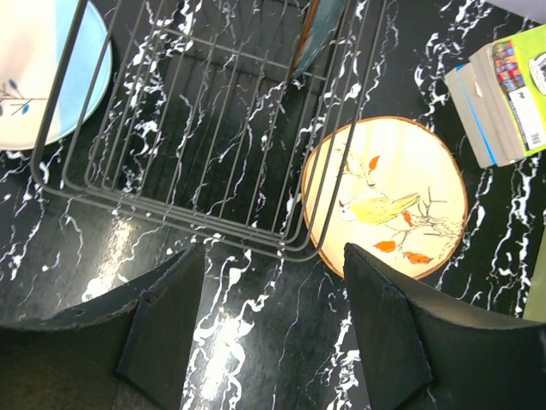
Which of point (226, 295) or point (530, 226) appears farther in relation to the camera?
point (530, 226)

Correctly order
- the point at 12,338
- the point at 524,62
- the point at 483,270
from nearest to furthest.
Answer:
the point at 12,338 < the point at 524,62 < the point at 483,270

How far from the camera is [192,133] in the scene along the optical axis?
0.400 m

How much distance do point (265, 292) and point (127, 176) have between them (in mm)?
209

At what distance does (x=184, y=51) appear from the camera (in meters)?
0.405

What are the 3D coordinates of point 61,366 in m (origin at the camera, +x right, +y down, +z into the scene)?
(-0.034, 0.026, 0.053)

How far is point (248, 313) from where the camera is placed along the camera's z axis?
39.0 centimetres

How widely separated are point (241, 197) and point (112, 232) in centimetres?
15.2

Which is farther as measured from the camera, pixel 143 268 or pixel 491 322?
pixel 143 268

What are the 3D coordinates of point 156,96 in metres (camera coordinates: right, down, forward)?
(-0.139, -0.128, 0.399)

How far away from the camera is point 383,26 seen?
43.3 centimetres

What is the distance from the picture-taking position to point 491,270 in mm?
420

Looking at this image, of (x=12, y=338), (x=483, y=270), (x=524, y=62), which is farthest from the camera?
(x=483, y=270)

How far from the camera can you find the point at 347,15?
1.409 feet

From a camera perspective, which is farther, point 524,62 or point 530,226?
point 530,226

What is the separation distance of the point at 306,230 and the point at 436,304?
1.063 feet

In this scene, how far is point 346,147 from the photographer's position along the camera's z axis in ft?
1.281

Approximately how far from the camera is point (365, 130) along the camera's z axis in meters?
0.397

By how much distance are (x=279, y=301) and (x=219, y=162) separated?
7.02 inches

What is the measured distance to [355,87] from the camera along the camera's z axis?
423 millimetres

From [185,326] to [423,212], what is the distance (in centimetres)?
36.2

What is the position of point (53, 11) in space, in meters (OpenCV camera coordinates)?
(-0.252, -0.222, 0.388)

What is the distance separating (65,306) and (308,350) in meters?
0.279
